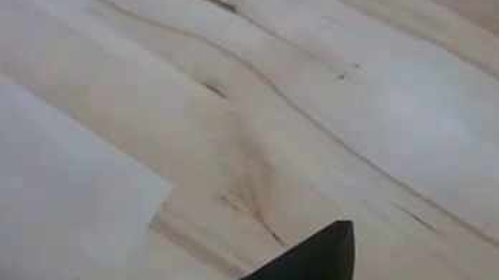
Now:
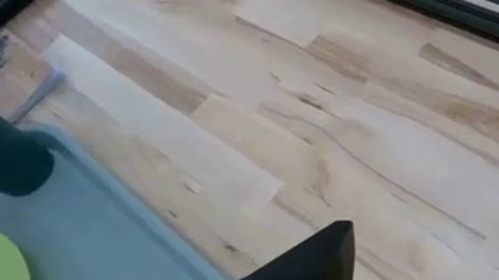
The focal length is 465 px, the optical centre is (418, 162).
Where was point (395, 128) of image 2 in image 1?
[401, 64]
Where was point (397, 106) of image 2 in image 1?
[403, 14]
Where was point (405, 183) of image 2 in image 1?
[433, 188]
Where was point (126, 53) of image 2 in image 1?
out of view
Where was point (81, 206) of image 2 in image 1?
out of view
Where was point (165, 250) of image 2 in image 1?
out of view
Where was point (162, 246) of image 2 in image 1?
out of view
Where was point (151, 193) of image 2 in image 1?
out of view
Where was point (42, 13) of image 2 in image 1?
out of view
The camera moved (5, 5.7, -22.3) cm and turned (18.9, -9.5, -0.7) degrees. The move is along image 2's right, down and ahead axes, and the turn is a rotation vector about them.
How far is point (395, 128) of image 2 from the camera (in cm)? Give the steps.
Same point in image 1: (401, 64)
Lens distortion: small
Without the rotation = (401, 64) rotated by (-18.9, 9.5, 0.7) degrees = (479, 220)
Shift in y = 220 - 128 = 92 px
Pixels from centre = 220 - 162 = 58 px
Depth = (focal length * move down - pixels from centre * move ahead) / shift = (465 * 5.7 - 58 * (-22.3)) / 92 = (2650.5 - (-1293.4)) / 92 = 3943.9 / 92 = 42.9 cm
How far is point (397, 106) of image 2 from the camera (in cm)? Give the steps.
Same point in image 1: (403, 14)
Lens distortion: small
Without the rotation = (403, 14) rotated by (-18.9, 9.5, 0.7) degrees = (481, 172)
Shift in x = 481 - 397 = 84 px
Pixels from centre = 481 - 418 = 63 px
Depth = (focal length * move right - pixels from centre * move ahead) / shift = (465 * 5 - 63 * (-22.3)) / 84 = (2325 - (-1404.9)) / 84 = 3729.9 / 84 = 44.4 cm
